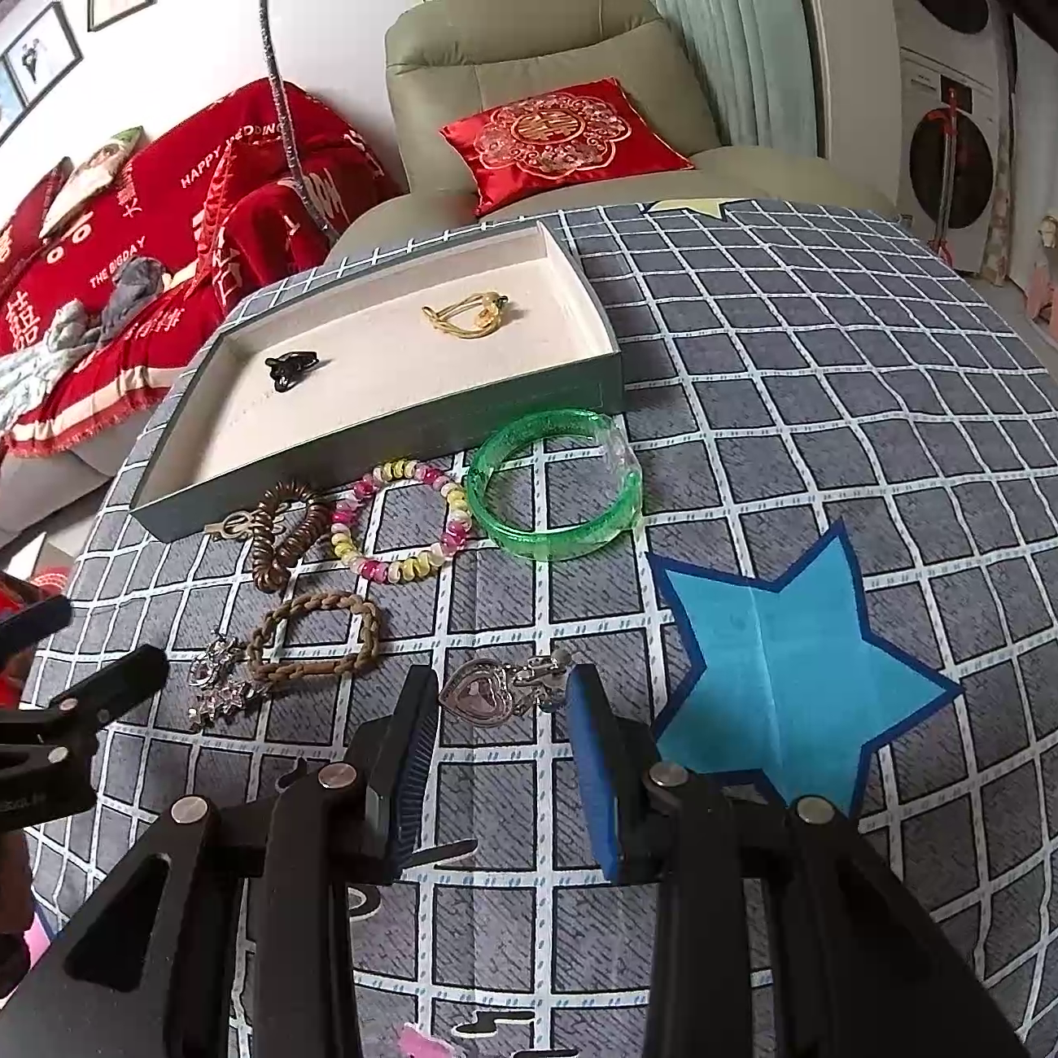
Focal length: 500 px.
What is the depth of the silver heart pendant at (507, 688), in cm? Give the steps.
Real size ~ 2.0 cm
Opposite edges: (503, 662), (512, 718)
Apparent size = sqrt((512 - 503)**2 + (718 - 662)**2) = 57 px
Depth = focal length * real size / apparent size = 500 * 2.0 / 57 = 17.5 cm
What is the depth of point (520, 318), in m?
0.295
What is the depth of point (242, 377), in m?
0.358
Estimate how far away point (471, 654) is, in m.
0.181
